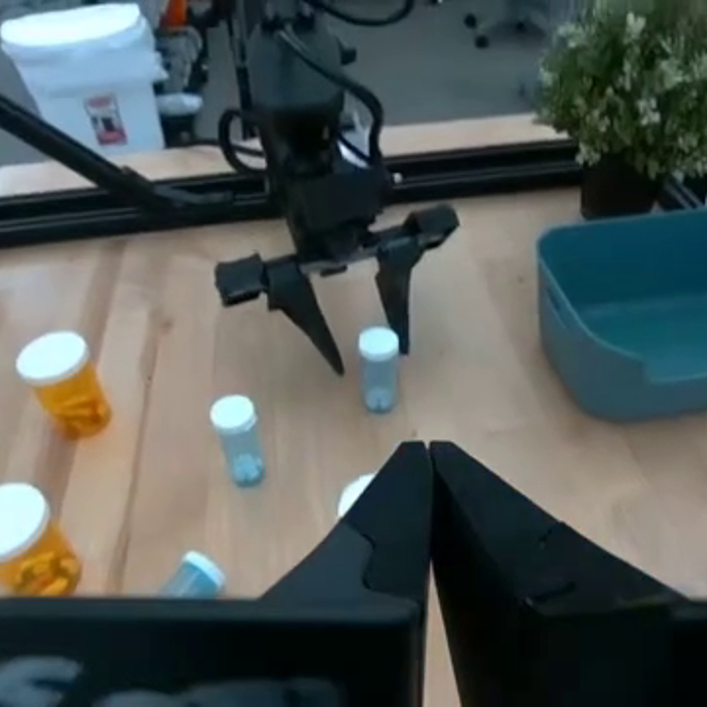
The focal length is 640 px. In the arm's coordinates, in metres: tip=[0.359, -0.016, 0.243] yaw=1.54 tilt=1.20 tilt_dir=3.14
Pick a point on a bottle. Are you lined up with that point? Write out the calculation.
Bottle: pixel (234, 421)
Spot straight below the gripper: below the picture
Error right in the picture ≈ -0.098 m
Error up in the picture ≈ 0.186 m
Picture right, in the arm's axes = (cos(yaw), sin(yaw)) = (cos(1.54), sin(1.54)) = (0.031, 1.000)
Picture up, in the arm's axes = (-sin(yaw), cos(yaw)) = (-1.000, 0.031)
Move = error right * picture right + error up * picture up = -0.098 * (0.031, 1.000) + 0.186 * (-1.000, 0.031) = (-0.189, -0.092) m
New position = tip + move = (0.359, -0.016) + (-0.189, -0.092) = (0.170, -0.108) m
Length of the move = sqrt((-0.189)^2 + (-0.092)^2) = 0.210 m
Lined up (within 0.02 m)? 0.210 >= 0.02, so no
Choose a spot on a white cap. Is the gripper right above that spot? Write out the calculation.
White cap: pixel (2, 519)
Spot straight below the gripper: below the picture
Error right in the picture ≈ -0.208 m
Error up in the picture ≈ 0.118 m
Picture right, in the arm's axes = (cos(yaw), sin(yaw)) = (cos(1.54), sin(1.54)) = (0.031, 1.000)
Picture up, in the arm's axes = (-sin(yaw), cos(yaw)) = (-1.000, 0.031)
Move = error right * picture right + error up * picture up = -0.208 * (0.031, 1.000) + 0.118 * (-1.000, 0.031) = (-0.124, -0.204) m
New position = tip + move = (0.359, -0.016) + (-0.124, -0.204) = (0.235, -0.220) m
Length of the move = sqrt((-0.124)^2 + (-0.204)^2) = 0.239 m
Lined up (within 0.02 m)? 0.239 >= 0.02, so no
